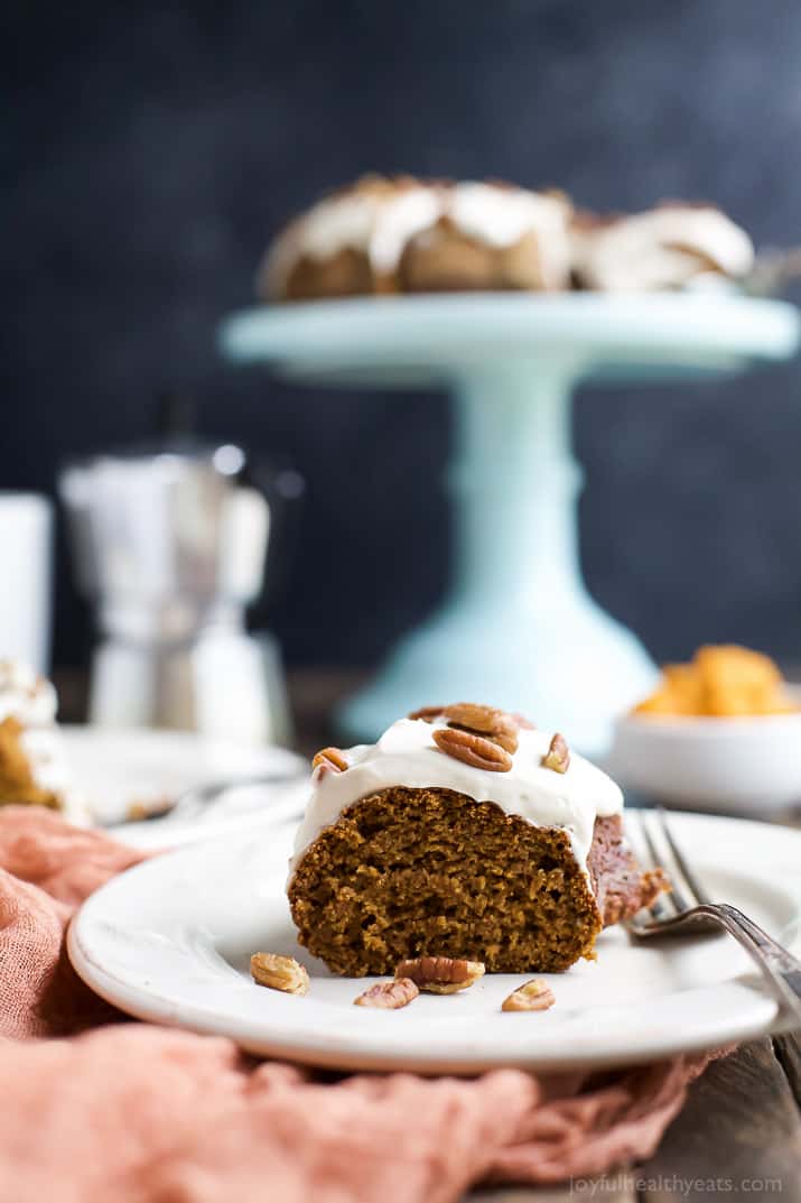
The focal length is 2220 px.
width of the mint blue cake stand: 11 inches
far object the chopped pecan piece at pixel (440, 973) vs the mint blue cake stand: the mint blue cake stand
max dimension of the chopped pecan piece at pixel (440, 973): 1 inch
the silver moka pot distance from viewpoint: 42 inches
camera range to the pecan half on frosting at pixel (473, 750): 23 inches
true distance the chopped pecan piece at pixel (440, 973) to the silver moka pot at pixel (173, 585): 21 inches
